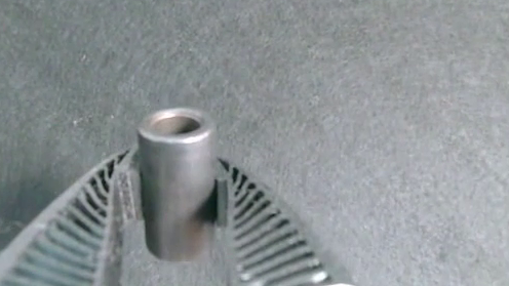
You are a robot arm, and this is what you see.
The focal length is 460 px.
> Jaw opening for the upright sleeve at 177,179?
Approx. 1.9 cm
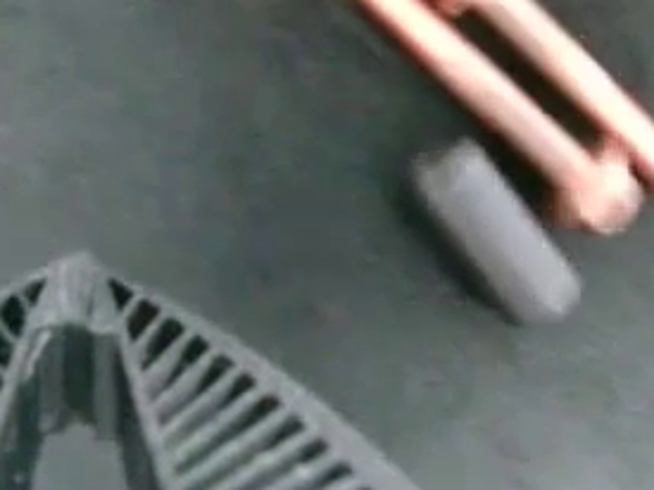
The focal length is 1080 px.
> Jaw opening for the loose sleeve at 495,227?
Approx. 1.8 cm
